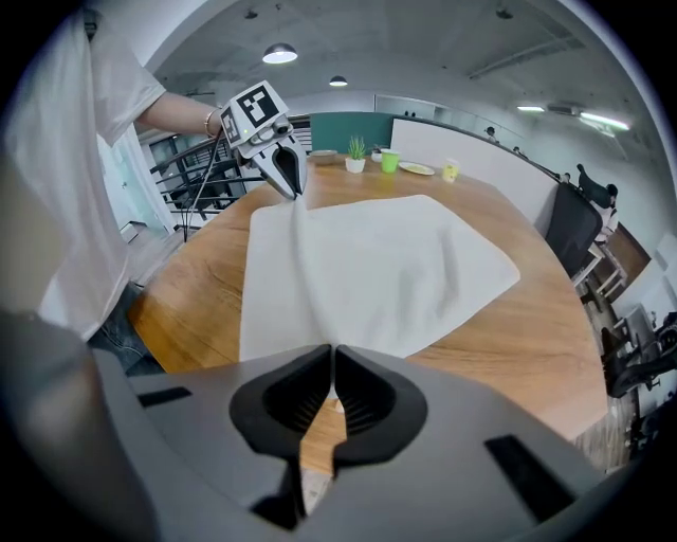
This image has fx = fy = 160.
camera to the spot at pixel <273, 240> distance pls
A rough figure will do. It's roughly 10 in from the lens.
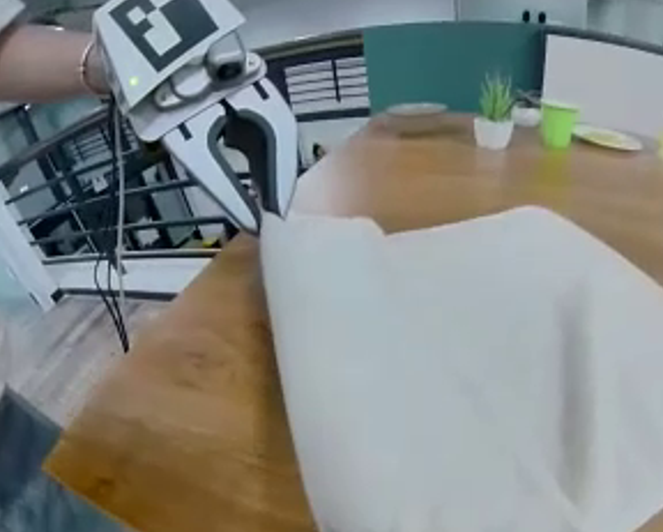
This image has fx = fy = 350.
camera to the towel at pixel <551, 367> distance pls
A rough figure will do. It's roughly 8 in from the lens.
